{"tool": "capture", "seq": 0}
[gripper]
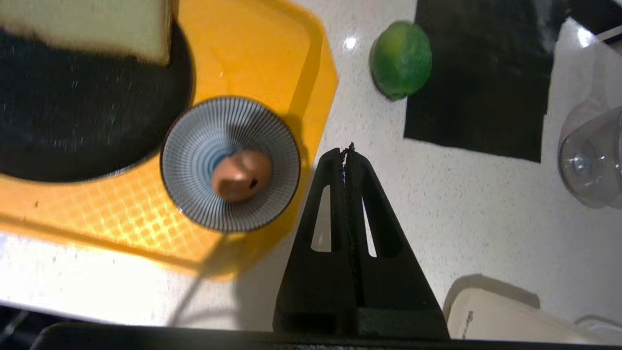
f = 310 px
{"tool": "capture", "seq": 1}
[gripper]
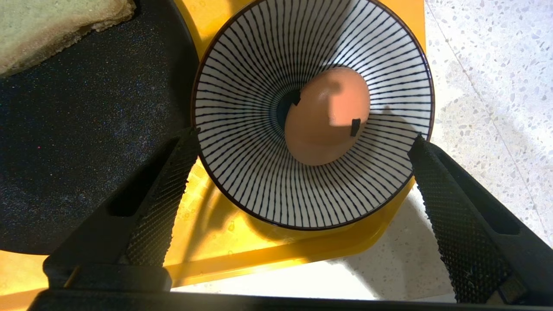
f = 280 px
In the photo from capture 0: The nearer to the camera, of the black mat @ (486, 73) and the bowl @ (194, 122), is the bowl.
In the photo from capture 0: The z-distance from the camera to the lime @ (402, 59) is 33.8 centimeters.
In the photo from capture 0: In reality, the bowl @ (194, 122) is 11.7 centimeters wide.
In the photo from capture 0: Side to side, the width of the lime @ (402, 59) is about 6.8 centimeters.
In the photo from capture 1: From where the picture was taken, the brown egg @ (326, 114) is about 14.4 centimeters away.
